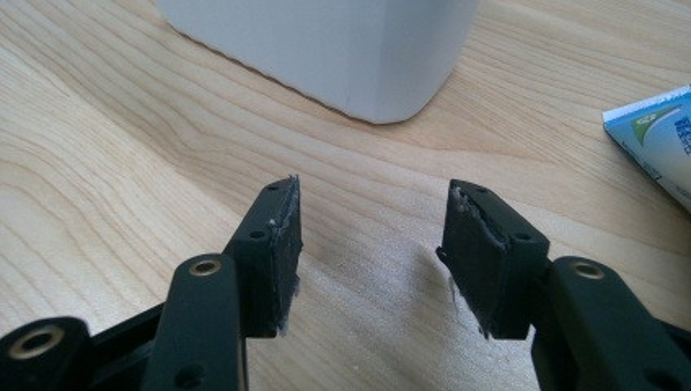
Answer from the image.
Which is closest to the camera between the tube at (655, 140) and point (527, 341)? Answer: point (527, 341)
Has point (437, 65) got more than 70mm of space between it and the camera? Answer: Yes.
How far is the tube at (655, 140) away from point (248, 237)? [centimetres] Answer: 14.1
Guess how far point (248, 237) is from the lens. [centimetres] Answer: 7.1
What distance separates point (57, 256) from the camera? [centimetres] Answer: 11.6
